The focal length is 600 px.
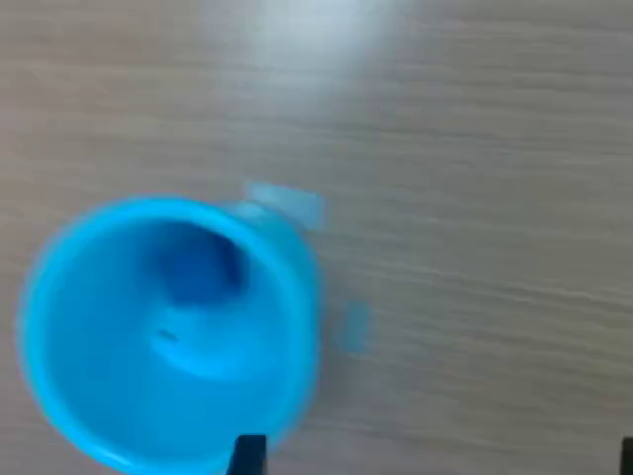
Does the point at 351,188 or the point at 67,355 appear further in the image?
the point at 351,188

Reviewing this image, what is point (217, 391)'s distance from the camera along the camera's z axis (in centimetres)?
26.4

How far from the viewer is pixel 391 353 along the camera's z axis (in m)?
0.265

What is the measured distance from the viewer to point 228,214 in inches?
7.49

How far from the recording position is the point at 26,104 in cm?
27.2

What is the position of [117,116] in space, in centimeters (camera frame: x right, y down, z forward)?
(-8.7, -5.4, 26.6)

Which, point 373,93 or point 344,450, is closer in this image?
point 373,93

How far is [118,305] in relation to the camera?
244 millimetres

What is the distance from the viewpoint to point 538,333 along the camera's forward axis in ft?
0.832

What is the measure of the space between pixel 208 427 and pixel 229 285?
6.1cm

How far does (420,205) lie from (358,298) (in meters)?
0.049

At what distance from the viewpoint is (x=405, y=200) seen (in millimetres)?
253

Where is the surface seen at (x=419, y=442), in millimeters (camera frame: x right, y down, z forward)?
(46, 90, 270)

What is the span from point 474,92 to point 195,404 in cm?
17.1

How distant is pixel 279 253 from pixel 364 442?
12.7cm

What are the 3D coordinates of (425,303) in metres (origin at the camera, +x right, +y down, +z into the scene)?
(0.047, 0.027, 0.259)

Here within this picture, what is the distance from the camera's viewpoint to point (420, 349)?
263mm

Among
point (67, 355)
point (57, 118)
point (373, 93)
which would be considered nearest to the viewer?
point (67, 355)

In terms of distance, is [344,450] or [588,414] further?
[344,450]

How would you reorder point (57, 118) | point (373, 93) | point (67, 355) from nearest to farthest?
point (67, 355) < point (373, 93) < point (57, 118)

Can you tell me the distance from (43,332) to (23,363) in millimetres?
106

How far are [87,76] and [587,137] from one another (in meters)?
0.209

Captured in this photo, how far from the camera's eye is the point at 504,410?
26.2 cm
